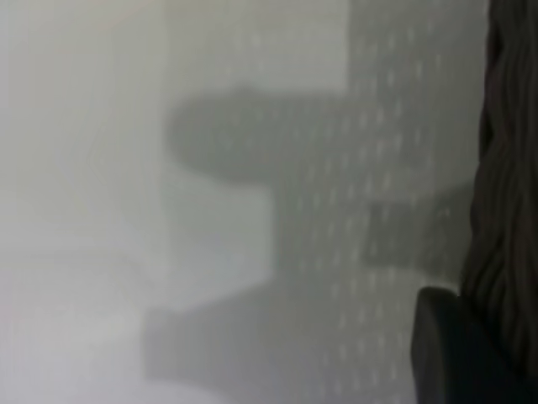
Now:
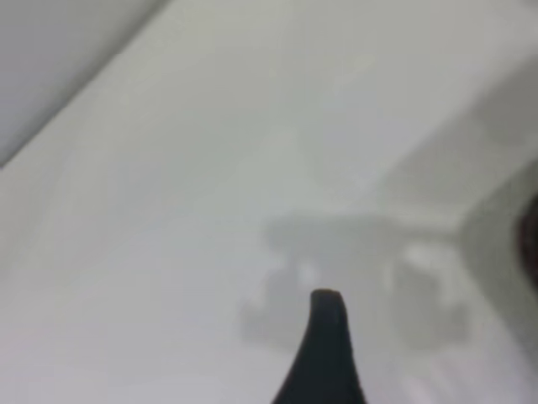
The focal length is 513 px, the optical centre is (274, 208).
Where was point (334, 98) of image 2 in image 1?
out of view
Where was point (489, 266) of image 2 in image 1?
out of view
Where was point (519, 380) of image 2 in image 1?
out of view
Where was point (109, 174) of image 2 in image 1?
out of view
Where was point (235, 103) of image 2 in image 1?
out of view
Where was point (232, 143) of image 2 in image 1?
out of view
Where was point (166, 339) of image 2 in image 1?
[31, 223]
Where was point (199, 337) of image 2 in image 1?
[102, 240]
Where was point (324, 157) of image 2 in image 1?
out of view
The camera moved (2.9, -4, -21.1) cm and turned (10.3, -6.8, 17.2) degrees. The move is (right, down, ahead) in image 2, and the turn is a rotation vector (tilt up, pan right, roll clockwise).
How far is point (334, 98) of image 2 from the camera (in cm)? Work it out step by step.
In image 1: out of view, so can't triangulate
Depth ≈ 39.6 cm
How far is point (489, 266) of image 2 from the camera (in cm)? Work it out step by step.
In image 1: out of view, so can't triangulate
Depth ≈ 36.9 cm
